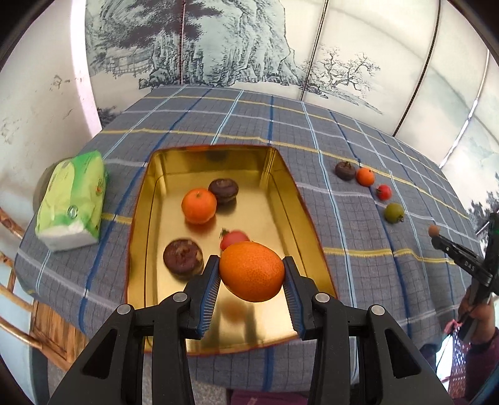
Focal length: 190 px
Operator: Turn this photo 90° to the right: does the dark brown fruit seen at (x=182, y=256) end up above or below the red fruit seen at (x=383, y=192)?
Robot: above
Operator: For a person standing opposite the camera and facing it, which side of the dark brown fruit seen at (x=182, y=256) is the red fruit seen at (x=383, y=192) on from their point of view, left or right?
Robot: left
